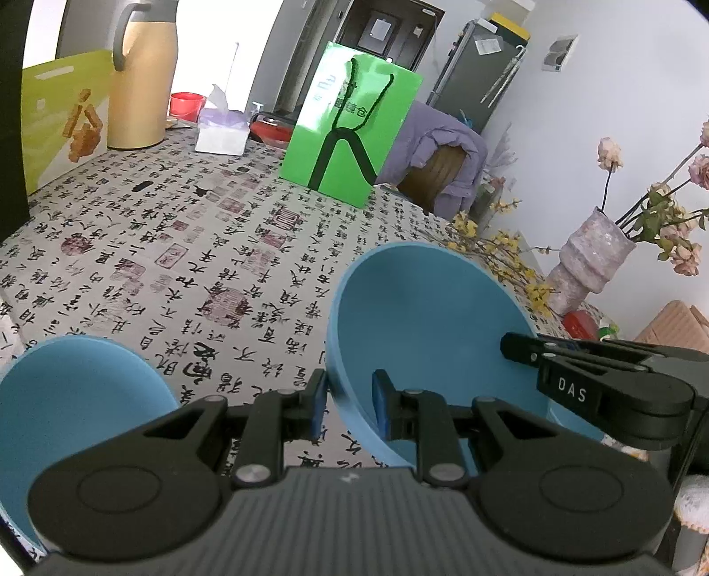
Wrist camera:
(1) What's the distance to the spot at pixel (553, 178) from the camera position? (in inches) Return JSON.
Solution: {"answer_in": 57.9}
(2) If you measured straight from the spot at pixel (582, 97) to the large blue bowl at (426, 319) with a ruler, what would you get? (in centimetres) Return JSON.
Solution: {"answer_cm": 200.6}
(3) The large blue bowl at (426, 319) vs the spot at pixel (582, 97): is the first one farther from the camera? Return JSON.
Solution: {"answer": false}
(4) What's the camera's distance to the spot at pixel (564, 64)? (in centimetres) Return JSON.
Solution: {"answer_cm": 146.1}
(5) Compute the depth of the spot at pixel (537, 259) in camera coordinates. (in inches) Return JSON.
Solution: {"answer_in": 55.4}
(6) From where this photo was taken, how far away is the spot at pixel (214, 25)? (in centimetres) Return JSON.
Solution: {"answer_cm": 200.7}
